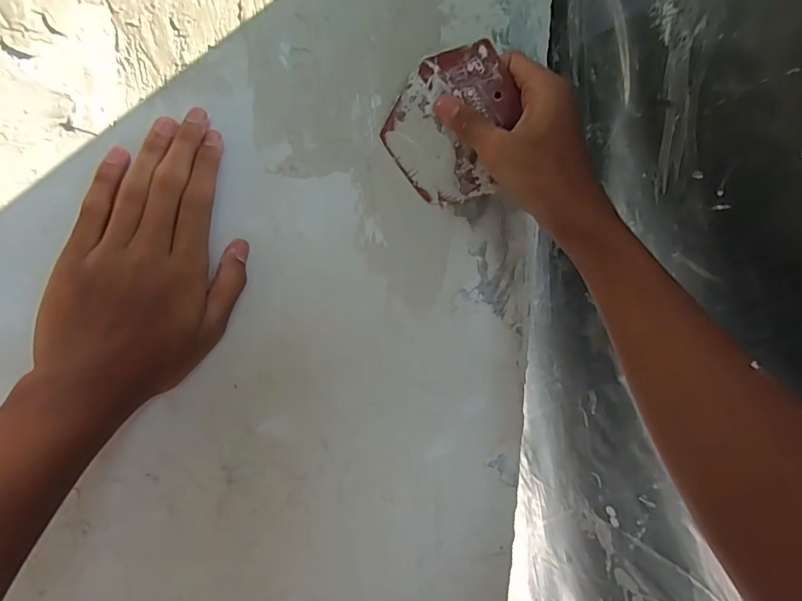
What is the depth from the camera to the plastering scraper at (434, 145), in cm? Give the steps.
Opposite edges: (451, 48), (450, 204)
True size parallel to the image plane: about 10.9 cm
Apparent size = sqrt((451 - 450)^2 + (204 - 48)^2) = 156 px
Focal length: about 470 px
Distance from the camera = focal length * true size / apparent size = 470 * 10.9 / 156 = 32.8 cm
